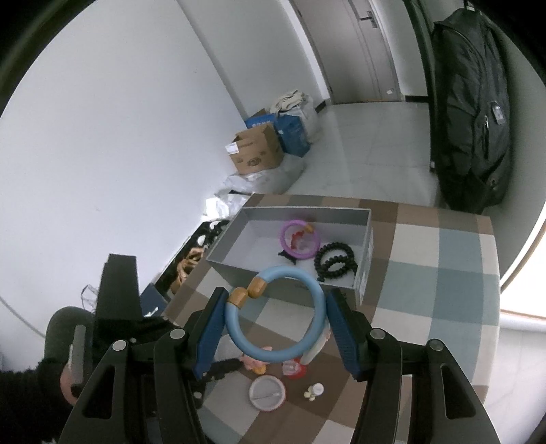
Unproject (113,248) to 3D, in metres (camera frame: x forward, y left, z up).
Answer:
(0.772, 0.784, -0.052)

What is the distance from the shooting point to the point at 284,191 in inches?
45.90

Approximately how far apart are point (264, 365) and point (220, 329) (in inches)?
5.10

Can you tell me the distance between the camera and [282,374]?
18.4 cm

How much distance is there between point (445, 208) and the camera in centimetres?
67.9

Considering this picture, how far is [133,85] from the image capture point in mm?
633

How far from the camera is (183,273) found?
2.809ft

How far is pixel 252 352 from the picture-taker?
0.092 meters

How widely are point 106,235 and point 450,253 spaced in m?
1.146

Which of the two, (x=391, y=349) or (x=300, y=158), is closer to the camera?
(x=391, y=349)

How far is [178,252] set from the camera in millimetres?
1038

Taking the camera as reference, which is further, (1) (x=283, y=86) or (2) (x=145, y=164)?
(1) (x=283, y=86)

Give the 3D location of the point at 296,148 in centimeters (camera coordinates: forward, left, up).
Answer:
(132.0, -12.0, 59.2)

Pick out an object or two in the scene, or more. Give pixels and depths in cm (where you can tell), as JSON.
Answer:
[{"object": "blue bangle", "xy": [316, 290]}, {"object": "black bead bracelet", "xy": [336, 261]}, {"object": "black backpack", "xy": [471, 102]}, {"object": "grey box", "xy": [362, 219], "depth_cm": 22.2}]

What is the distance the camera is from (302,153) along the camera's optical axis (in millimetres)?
1380

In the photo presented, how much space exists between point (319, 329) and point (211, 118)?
1.284 m

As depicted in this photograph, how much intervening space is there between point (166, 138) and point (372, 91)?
211.4cm
